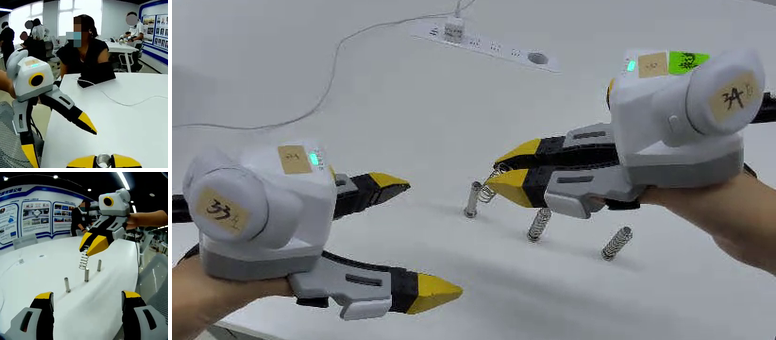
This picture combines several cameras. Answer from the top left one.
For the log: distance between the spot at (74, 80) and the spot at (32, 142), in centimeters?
53 cm or so.
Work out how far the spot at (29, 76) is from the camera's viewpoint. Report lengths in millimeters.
167 mm or so.
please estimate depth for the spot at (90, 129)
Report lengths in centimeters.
20 cm.
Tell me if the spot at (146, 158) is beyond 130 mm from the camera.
Yes
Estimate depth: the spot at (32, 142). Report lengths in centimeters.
It's roughly 16 cm from the lens.
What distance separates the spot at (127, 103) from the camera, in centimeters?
About 45 cm.
